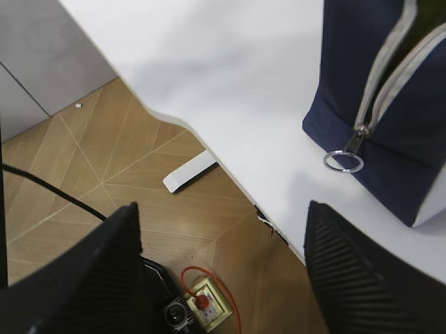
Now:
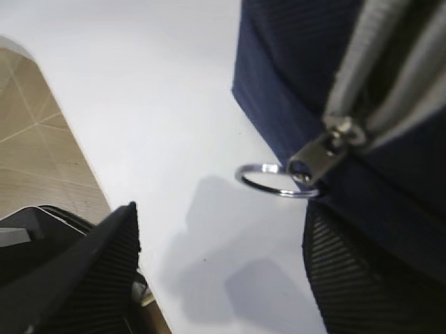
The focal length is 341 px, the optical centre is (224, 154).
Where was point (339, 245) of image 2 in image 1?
on the gripper
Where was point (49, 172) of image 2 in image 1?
hidden
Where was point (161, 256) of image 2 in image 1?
[279, 212]
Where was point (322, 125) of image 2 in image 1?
[354, 130]
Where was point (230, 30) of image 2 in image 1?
[289, 96]
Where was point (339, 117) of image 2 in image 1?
[360, 125]
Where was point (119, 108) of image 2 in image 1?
[239, 144]
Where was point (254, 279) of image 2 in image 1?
hidden
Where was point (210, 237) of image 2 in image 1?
[302, 201]
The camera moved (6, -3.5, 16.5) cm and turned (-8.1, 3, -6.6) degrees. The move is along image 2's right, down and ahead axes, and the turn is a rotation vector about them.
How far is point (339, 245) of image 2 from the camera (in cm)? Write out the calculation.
Same point in image 1: it moves with the camera, so can't triangulate
Depth by eye ≈ 9.2 cm
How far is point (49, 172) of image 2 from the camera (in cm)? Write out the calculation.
Same point in image 1: hidden, so can't triangulate
Depth by eye ≈ 96.9 cm
